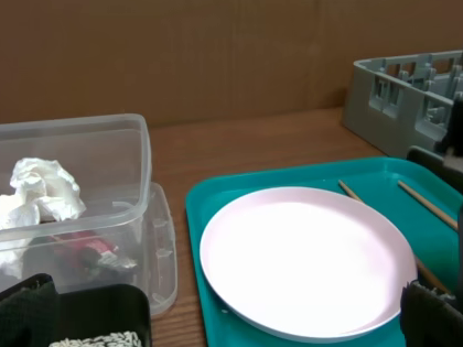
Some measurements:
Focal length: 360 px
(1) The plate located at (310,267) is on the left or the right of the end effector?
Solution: right
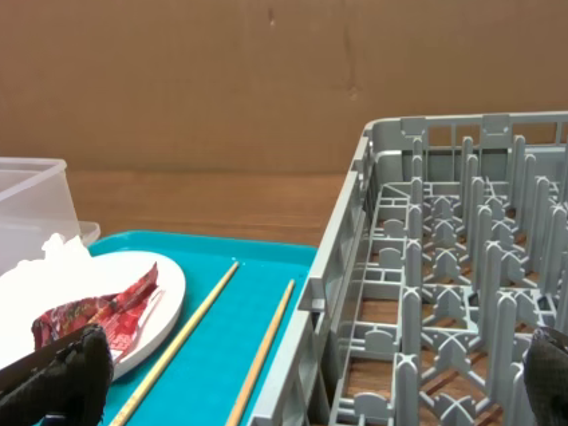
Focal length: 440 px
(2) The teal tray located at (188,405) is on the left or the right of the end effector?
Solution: left
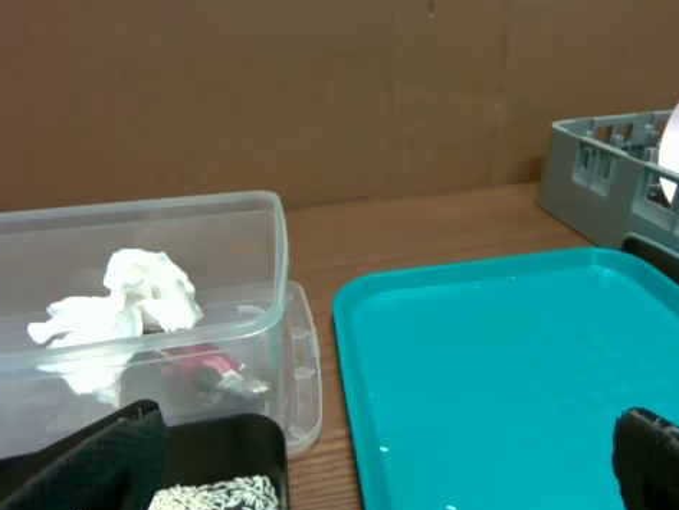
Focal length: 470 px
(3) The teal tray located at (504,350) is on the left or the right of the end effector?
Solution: right
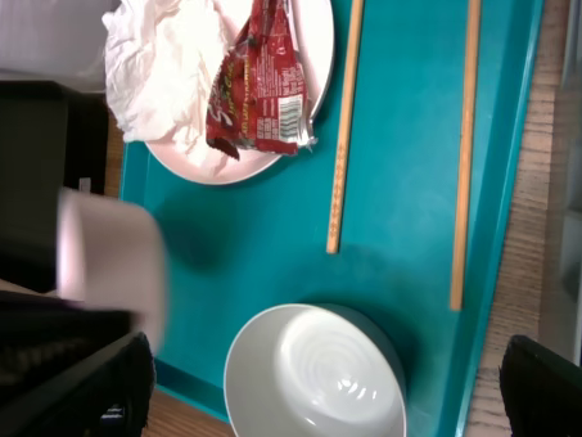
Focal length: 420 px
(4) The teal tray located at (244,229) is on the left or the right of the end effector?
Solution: left
